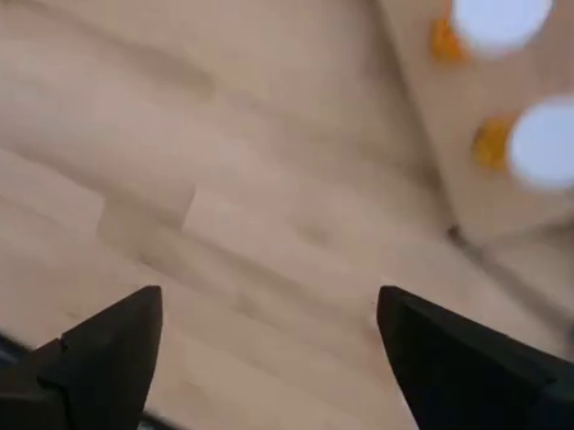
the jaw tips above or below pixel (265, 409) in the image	above
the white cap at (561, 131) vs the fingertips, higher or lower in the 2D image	higher
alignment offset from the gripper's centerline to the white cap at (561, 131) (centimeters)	15.9 right, 3.0 up
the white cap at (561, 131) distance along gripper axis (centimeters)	12.0
